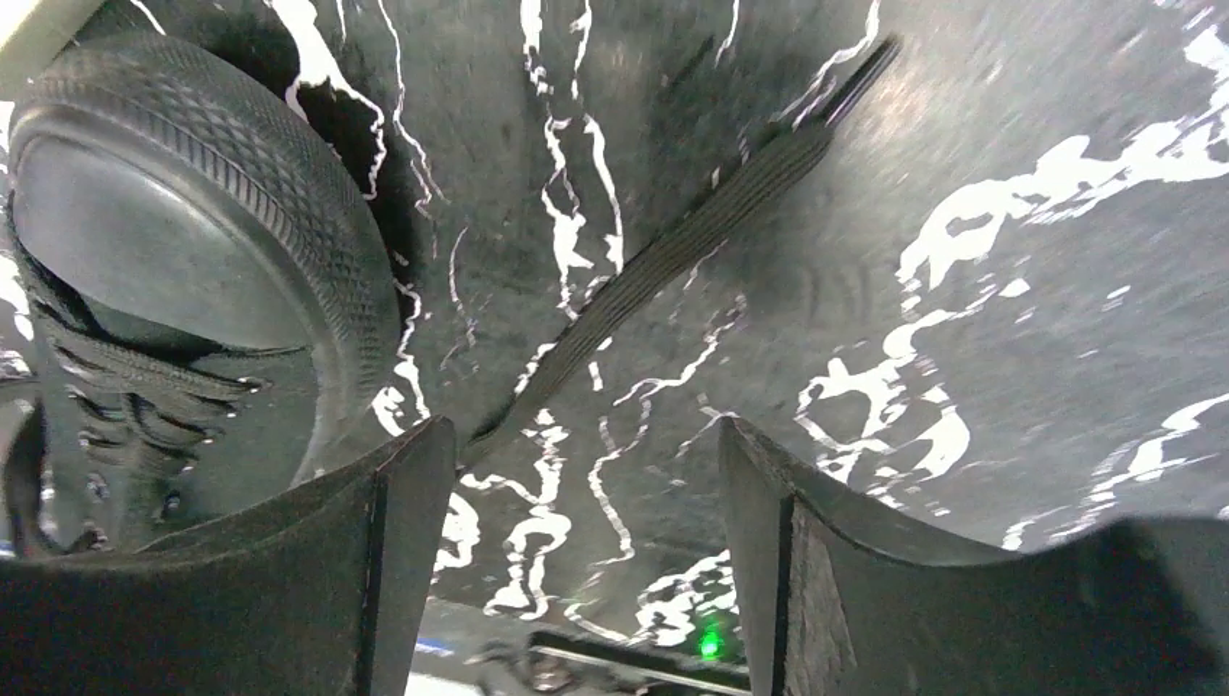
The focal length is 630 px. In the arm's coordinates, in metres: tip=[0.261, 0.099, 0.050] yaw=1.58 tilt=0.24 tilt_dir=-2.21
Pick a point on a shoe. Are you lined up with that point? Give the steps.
Shoe: at (202, 260)
Where the gripper would land: (612, 327)
Error right in the picture: about -0.076 m
Error up in the picture: about 0.044 m
Picture right, in the arm's axes = (cos(yaw), sin(yaw)) = (cos(1.58), sin(1.58)) = (-0.009, 1.000)
Picture up, in the arm's axes = (-sin(yaw), cos(yaw)) = (-1.000, -0.009)
Move = error right * picture right + error up * picture up = -0.076 * (-0.009, 1.000) + 0.044 * (-1.000, -0.009) = (-0.043, -0.076) m
New position = tip + move = (0.261, 0.099) + (-0.043, -0.076) = (0.218, 0.023) m
Distance to move = sqrt((-0.043)^2 + (-0.076)^2) = 0.087 m
Lined up (within 0.02 m)? 0.087 >= 0.02, so no
